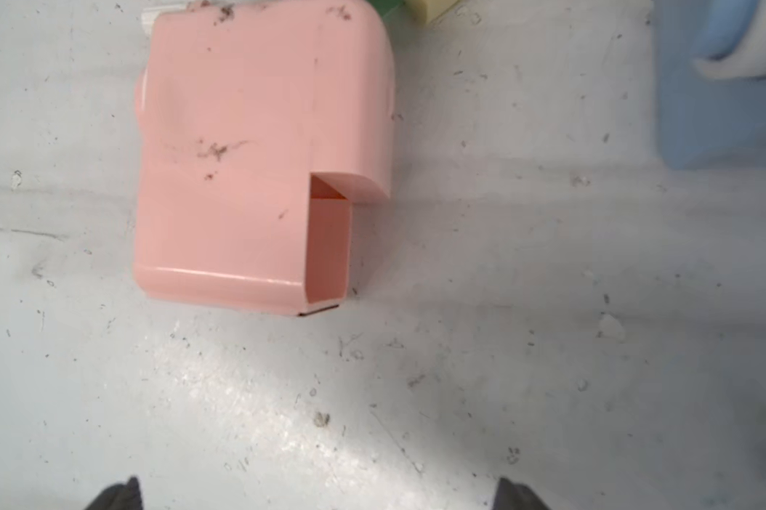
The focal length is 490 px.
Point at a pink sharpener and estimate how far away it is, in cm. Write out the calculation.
Location: (266, 86)
Endpoints: (262, 311), (265, 3)
Size in pixels = sqrt((265 - 262)^2 + (311 - 3)^2) = 308 px
True size: about 7.3 cm
Distance from the camera = focal length * true size / size in pixels = 490 * 7.3 / 308 = 11.6 cm
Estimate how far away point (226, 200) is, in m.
0.123
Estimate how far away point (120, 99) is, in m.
0.197
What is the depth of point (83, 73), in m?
0.203
